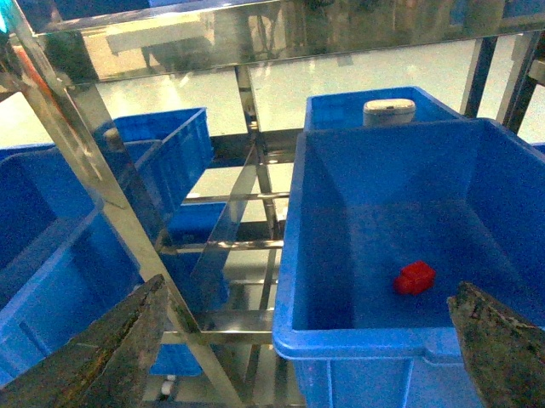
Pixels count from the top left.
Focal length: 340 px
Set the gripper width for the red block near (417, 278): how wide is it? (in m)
0.041 m
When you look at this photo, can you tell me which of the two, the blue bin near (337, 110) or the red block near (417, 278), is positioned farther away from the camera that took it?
the blue bin
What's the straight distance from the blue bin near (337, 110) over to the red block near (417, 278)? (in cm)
68.2 cm
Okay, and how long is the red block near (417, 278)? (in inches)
2.5 in
